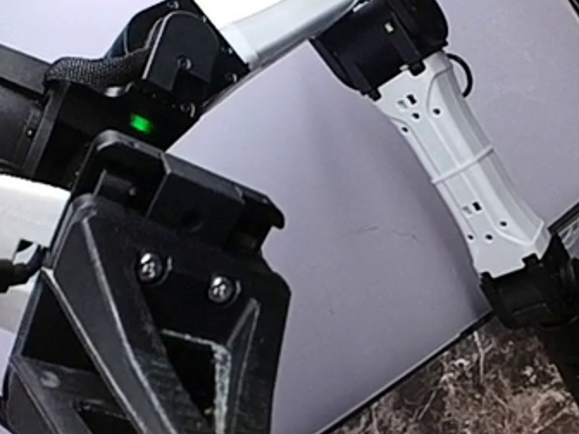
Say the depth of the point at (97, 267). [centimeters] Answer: 13.5 cm
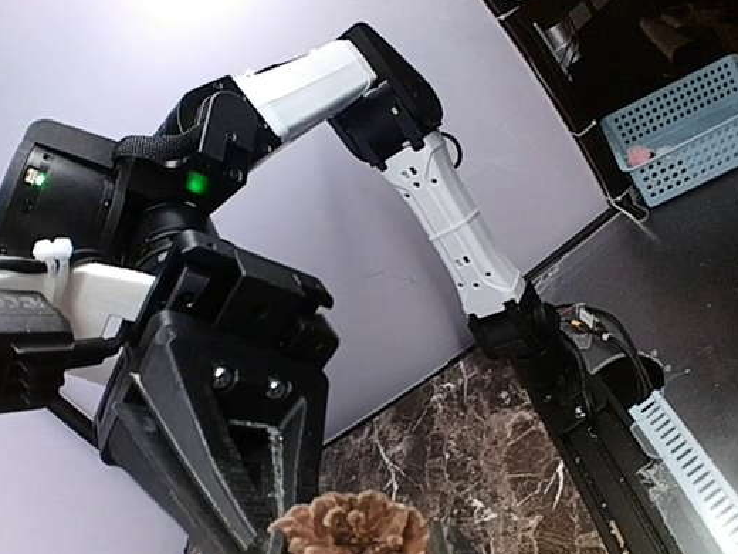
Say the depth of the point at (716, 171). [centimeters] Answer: 58.5 cm
